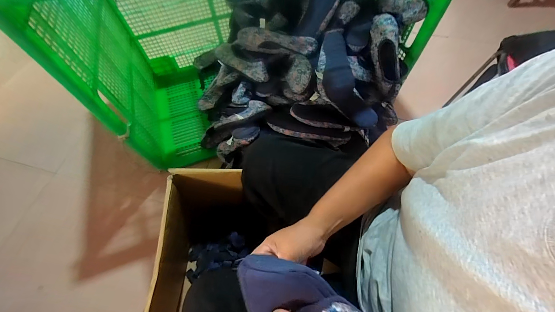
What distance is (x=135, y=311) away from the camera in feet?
2.40

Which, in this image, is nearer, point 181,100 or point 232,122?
point 232,122

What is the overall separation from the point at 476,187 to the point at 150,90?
117.1cm

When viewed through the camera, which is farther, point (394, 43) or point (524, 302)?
point (394, 43)

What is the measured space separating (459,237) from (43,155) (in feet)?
4.66

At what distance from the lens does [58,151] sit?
101.3cm

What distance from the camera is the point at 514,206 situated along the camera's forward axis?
0.644ft

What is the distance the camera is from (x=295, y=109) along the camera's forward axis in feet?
2.52

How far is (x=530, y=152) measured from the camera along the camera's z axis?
0.663 feet

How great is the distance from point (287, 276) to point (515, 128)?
26.0 centimetres

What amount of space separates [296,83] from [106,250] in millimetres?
849

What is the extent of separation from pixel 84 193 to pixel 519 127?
48.59 inches

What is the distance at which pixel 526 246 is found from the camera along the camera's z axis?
0.571 ft

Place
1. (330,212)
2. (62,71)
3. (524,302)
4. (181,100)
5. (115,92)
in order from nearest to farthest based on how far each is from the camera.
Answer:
(524,302)
(330,212)
(62,71)
(115,92)
(181,100)

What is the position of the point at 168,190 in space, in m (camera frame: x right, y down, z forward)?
(-0.285, 0.090, 0.629)

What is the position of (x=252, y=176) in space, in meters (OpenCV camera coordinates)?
(-0.050, 0.040, 0.483)

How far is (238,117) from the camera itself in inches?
30.58

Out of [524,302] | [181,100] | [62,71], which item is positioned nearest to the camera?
[524,302]

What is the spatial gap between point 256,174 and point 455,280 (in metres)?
0.34

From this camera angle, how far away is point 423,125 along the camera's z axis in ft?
1.12

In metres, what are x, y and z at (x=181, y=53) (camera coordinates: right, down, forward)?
(-0.456, -0.489, 1.138)

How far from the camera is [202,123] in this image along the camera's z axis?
107.0cm

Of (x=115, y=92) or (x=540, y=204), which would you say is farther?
(x=115, y=92)
